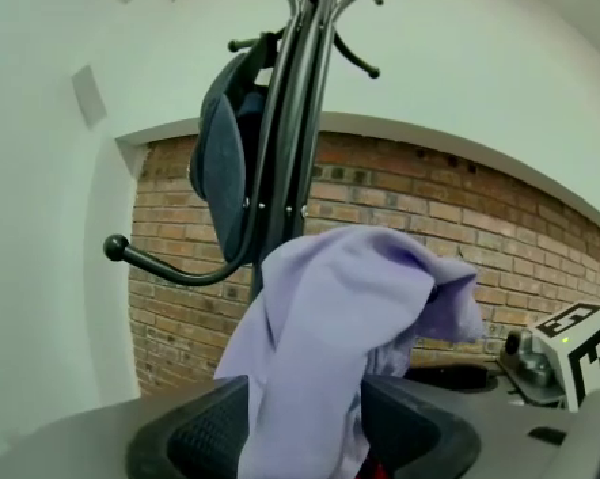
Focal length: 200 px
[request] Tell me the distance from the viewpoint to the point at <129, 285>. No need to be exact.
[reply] 674 millimetres
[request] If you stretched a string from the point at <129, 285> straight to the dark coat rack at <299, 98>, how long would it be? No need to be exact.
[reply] 895 millimetres
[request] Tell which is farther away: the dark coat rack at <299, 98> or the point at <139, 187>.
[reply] The point at <139, 187>
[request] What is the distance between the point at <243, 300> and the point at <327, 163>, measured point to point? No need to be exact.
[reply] 488 millimetres
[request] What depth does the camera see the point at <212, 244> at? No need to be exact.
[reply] 635 millimetres
